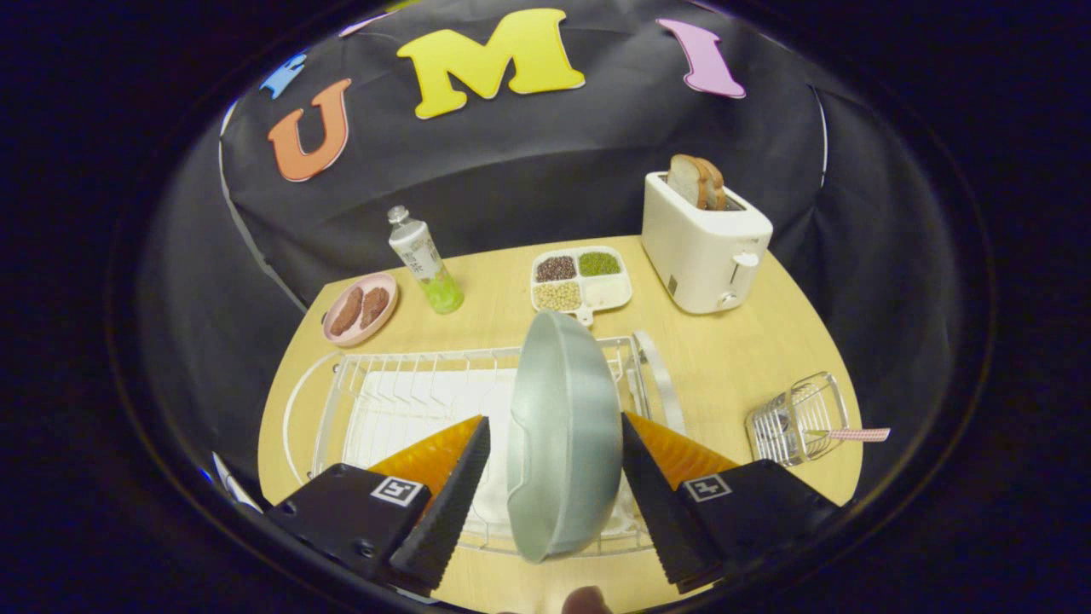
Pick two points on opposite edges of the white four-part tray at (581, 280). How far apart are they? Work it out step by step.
True size ≈ 17.1 cm
Opposite edges: (530, 285), (631, 285)
Size in the image = 631 - 530 = 101 px
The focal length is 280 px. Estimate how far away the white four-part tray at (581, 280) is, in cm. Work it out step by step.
Depth = focal length * true size / size in the image = 280 * 17.1 / 101 = 47.4 cm
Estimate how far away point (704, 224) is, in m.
0.27
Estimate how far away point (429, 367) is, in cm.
36.3
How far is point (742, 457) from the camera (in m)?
0.23
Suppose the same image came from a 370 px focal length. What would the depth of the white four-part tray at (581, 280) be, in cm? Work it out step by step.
Depth = focal length * true size / size in the image = 370 * 17.1 / 101 = 62.6 cm
